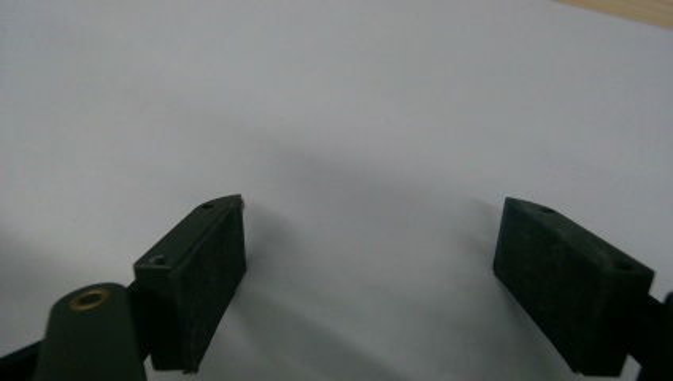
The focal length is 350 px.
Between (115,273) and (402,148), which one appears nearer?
(115,273)

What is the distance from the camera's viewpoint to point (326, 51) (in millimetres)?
150

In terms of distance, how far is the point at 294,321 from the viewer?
94 millimetres

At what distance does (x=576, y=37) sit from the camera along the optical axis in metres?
0.156

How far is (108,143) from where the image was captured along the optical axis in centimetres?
12.4

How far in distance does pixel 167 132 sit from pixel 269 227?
56 mm

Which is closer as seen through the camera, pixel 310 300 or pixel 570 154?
pixel 310 300

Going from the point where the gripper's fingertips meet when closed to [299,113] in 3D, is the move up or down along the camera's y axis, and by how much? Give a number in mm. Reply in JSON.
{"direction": "up", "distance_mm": 36}

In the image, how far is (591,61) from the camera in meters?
0.148

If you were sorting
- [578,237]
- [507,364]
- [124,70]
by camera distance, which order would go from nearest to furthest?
[578,237] < [507,364] < [124,70]

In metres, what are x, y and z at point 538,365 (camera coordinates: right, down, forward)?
(0.053, 0.046, 0.089)

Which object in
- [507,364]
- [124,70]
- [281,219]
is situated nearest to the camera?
[507,364]

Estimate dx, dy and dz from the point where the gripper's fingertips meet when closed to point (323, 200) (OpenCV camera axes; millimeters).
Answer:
(-13, -3, 1)

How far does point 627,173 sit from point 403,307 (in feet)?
0.308

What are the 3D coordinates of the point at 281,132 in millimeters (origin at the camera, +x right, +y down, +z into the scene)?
(-20, -21, 127)

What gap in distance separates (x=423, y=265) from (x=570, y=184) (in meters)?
0.061

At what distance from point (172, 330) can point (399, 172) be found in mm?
84

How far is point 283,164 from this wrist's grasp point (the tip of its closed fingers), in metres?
0.032

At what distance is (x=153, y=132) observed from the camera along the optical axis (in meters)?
0.127

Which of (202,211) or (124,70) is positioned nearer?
(202,211)

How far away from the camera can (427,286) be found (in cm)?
9.9

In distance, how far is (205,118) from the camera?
13.1 centimetres

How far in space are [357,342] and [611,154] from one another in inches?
4.41

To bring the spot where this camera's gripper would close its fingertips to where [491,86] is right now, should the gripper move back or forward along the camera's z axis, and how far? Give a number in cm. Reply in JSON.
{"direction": "forward", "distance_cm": 2.8}

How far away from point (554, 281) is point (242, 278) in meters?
0.078

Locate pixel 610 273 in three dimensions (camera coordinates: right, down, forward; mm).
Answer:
(46, 14, 58)

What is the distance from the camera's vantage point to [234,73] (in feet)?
0.468
